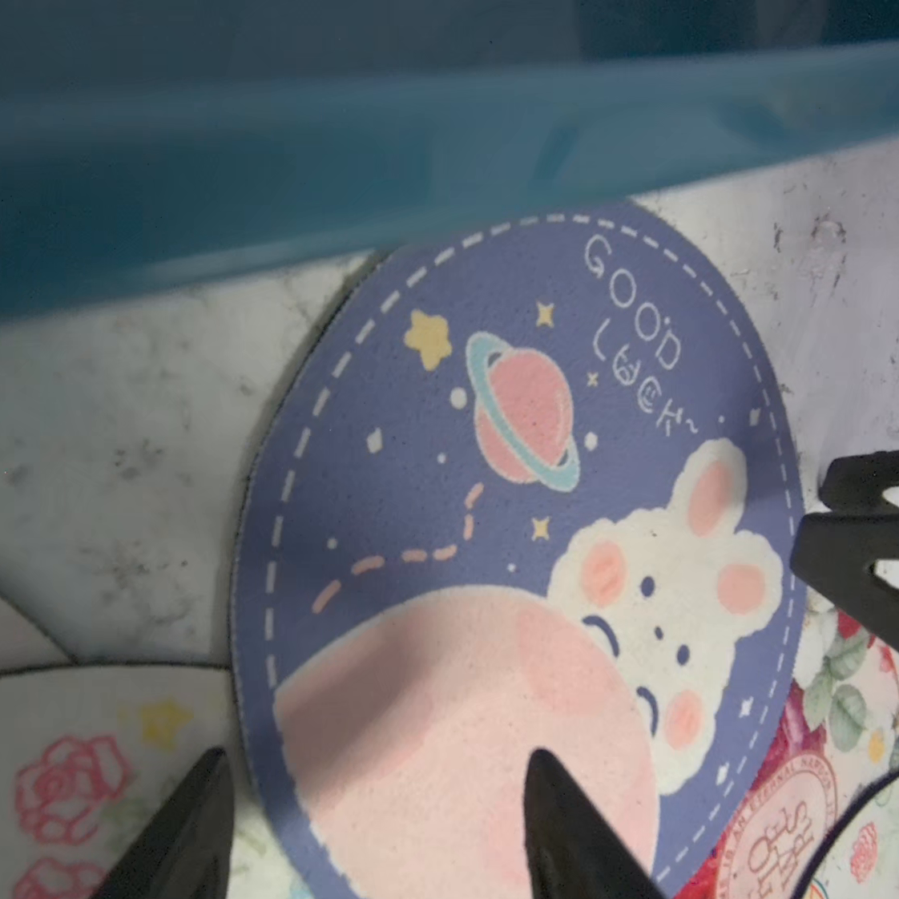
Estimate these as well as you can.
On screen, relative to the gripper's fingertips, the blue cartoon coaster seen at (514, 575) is higher.
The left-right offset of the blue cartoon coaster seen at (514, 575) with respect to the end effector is 29 millimetres to the right.
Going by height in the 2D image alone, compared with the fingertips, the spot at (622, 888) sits lower.
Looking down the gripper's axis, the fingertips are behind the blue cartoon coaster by 41 millimetres.
